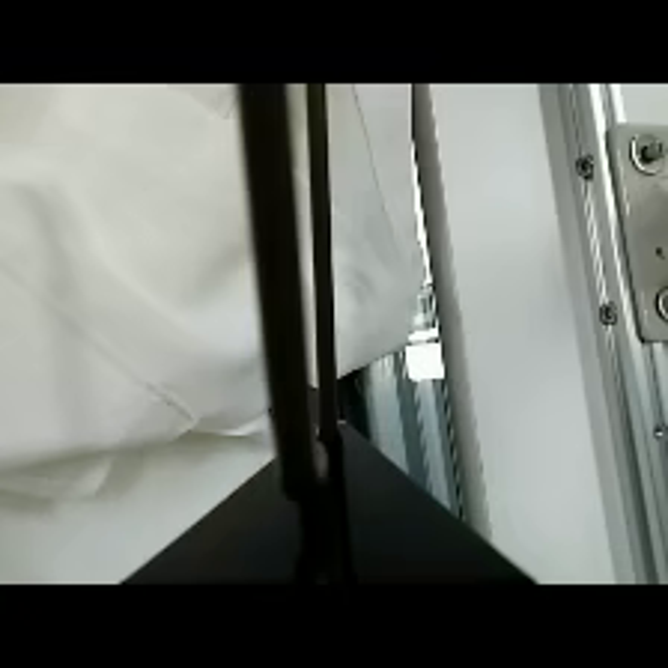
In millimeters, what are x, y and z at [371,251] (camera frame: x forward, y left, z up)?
(273, -23, 36)

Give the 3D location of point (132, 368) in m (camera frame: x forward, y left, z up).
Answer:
(0.218, 0.054, -0.007)

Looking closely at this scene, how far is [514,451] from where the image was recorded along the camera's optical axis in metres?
0.30

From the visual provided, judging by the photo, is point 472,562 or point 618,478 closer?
point 472,562

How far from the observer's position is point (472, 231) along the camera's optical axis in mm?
306

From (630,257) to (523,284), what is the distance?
2.08 inches

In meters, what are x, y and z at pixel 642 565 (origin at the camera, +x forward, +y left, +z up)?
(0.314, -0.145, -0.096)

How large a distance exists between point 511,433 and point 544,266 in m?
0.08

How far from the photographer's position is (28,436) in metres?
0.21

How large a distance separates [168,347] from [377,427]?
3.78 inches

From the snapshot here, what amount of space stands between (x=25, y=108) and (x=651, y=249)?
26.6 cm

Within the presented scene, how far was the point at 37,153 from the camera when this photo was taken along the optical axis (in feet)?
0.73

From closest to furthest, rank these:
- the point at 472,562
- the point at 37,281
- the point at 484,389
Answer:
the point at 472,562 → the point at 37,281 → the point at 484,389

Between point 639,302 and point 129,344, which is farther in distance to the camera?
point 639,302

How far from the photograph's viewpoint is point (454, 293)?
11.77 inches

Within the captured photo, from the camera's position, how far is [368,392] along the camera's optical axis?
0.28 meters

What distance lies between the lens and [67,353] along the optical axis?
0.21 m

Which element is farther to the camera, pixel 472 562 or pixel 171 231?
pixel 171 231

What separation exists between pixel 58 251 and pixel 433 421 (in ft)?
0.51

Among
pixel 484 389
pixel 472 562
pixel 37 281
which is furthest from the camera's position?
pixel 484 389

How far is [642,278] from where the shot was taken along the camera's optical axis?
12.63 inches

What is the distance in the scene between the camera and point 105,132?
23.3cm

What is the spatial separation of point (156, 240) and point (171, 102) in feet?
0.17
